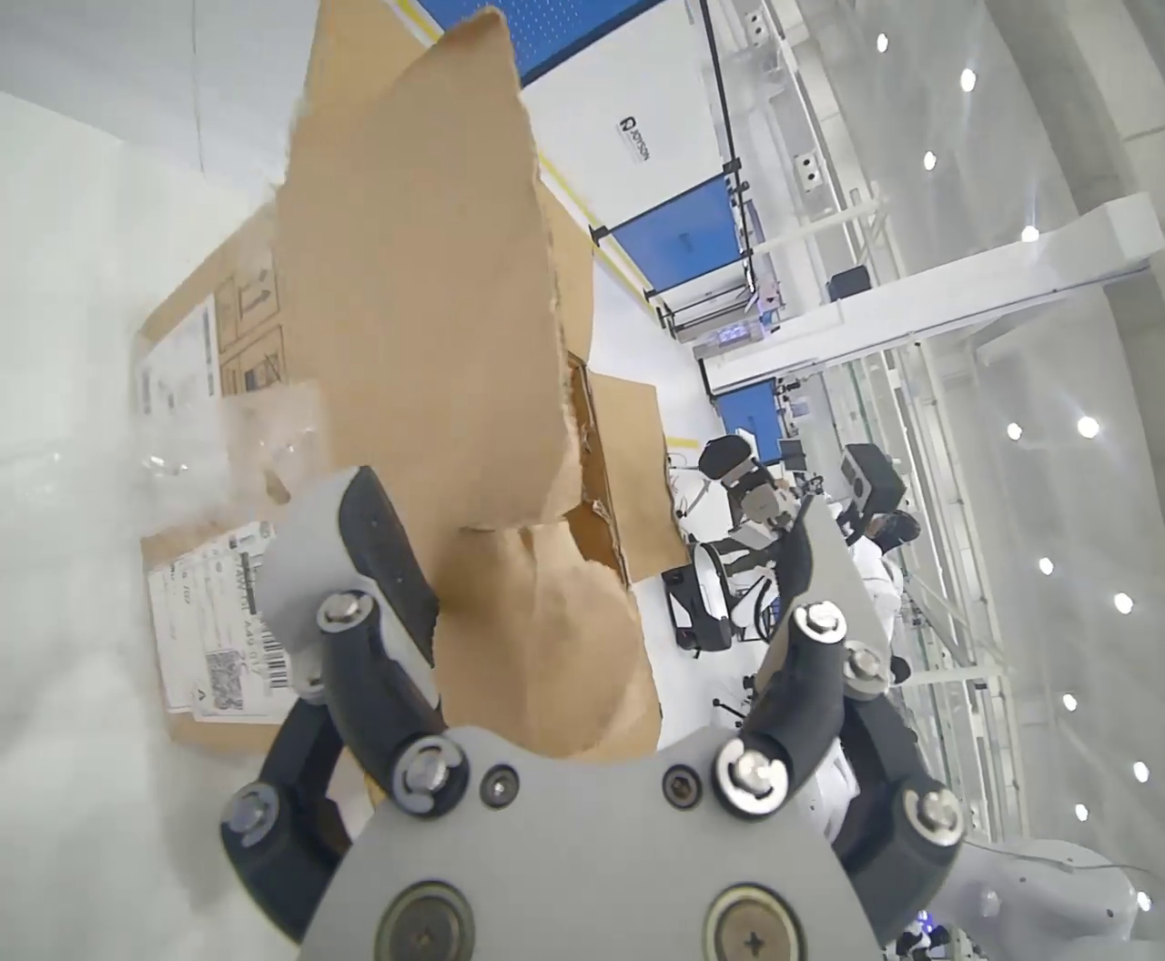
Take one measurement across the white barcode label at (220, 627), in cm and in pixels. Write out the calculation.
Physical span: about 8.3 cm
Edge pixels: (208, 541), (233, 720)
Span in the image = sqrt((233 - 208)^2 + (720 - 541)^2) = 181 px
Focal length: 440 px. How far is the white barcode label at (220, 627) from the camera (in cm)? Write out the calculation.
Distance from the camera = focal length * physical span / span in the image = 440 * 8.3 / 181 = 20.2 cm
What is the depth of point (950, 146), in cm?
462.8
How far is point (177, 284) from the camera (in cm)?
26.6
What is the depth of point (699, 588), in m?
2.793
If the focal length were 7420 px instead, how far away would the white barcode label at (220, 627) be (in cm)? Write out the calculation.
Distance from the camera = focal length * physical span / span in the image = 7420 * 8.3 / 181 = 340.3 cm
